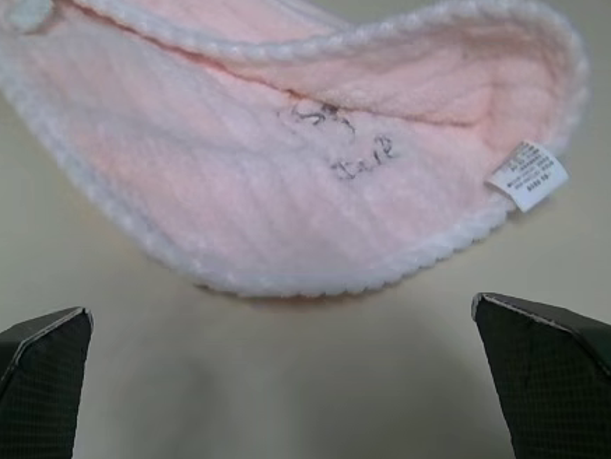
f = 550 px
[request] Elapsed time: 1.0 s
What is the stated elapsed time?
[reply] 1.0 s
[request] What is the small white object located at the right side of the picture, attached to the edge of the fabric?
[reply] It is a fabric tag with printed text.
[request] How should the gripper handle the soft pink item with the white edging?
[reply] Pinch an edge gently and lift.
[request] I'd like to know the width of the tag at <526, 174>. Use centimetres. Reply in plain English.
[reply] Somewhere near 2.1 cm.
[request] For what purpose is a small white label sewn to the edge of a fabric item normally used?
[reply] It normally provides information about the item, such as its material and care instructions.
